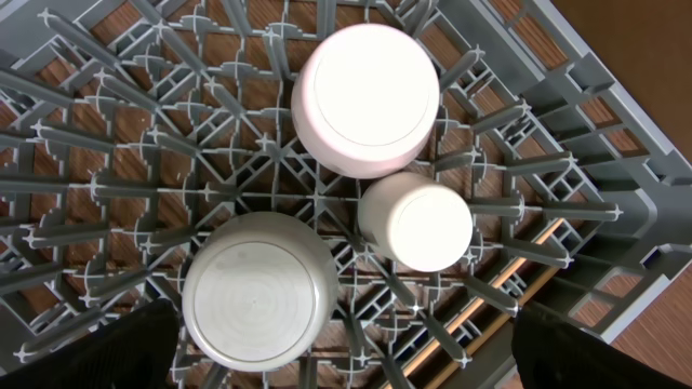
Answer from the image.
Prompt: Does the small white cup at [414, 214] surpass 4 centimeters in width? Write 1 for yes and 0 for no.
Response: 1

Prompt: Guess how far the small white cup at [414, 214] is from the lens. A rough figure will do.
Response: Around 22 centimeters.

